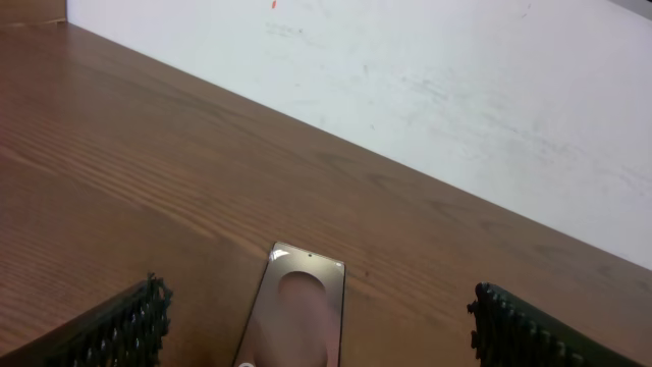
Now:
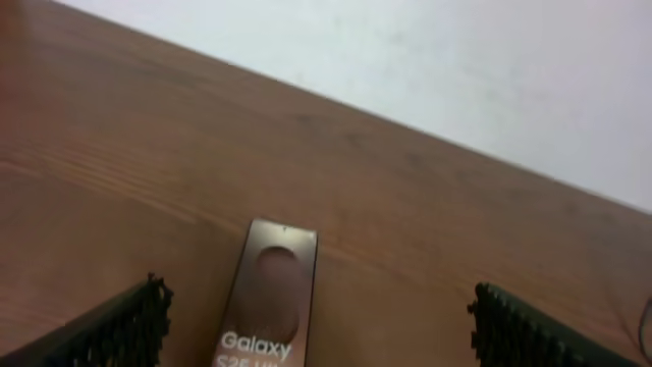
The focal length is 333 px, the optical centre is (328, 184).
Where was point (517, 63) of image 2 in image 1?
[537, 118]
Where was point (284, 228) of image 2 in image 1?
[309, 255]
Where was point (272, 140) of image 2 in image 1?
[295, 171]
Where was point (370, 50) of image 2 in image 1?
[394, 98]
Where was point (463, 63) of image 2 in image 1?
[484, 115]
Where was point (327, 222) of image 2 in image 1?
[353, 255]
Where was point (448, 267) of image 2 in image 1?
hidden
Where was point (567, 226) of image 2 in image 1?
[603, 289]
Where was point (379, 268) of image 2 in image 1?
[412, 309]
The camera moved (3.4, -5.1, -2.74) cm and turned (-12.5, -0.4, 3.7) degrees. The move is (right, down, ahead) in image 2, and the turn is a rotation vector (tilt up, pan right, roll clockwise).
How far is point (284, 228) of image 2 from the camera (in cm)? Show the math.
Match in image 1: (309, 255)
Lens distortion: small
With the camera's turn undone = (309, 255) rotated by (12.5, 0.4, -3.7) degrees = (314, 182)
Disparity in y = 182 - 228 = -46 px
Pixels from centre = 182 - 184 = -2 px
Depth = (focal length * move down - pixels from centre * move ahead) / disparity = (333 * (-5.1) - (-2) * (-2.74)) / (-46) = (-1698.3 - 5.48) / (-46) = -1703.78 / (-46) = 37.0 cm
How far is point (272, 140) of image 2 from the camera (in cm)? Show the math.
Match in image 1: (295, 171)
Lens distortion: small
With the camera's turn undone = (295, 171) rotated by (12.5, 0.4, -3.7) degrees = (293, 99)
Disparity in y = 99 - 140 = -41 px
Pixels from centre = 99 - 184 = -85 px
Depth = (focal length * move down - pixels from centre * move ahead) / disparity = (333 * (-5.1) - (-85) * (-2.74)) / (-41) = (-1698.3 - 232.9) / (-41) = -1931.2 / (-41) = 47.1 cm
